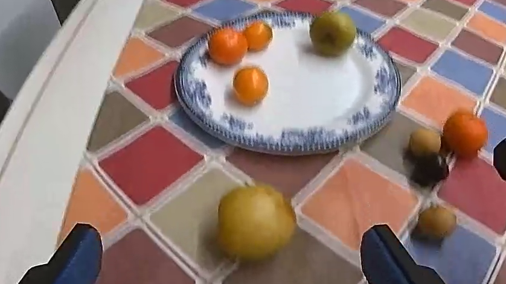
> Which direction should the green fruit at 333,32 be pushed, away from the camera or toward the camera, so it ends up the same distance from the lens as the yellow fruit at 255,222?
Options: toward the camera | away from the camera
toward the camera
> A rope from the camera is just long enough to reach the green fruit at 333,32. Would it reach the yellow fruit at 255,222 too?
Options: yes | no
yes
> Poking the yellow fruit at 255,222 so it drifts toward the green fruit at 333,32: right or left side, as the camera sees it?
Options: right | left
left
